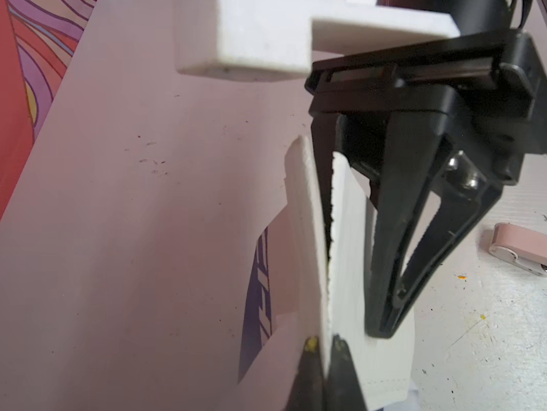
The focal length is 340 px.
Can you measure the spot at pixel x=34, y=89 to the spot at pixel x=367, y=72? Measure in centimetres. Somewhere around 54.1 cm.
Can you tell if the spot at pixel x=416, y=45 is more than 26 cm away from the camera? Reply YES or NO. NO
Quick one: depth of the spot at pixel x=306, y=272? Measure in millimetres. The camera is 104 mm from the spot at pixel x=306, y=272.
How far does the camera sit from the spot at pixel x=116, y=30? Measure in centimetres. The camera is 55.8 cm from the spot at pixel x=116, y=30.
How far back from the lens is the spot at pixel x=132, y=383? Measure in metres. The camera is 0.369 m from the spot at pixel x=132, y=383.
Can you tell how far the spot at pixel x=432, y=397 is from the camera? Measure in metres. The depth is 0.307 m.
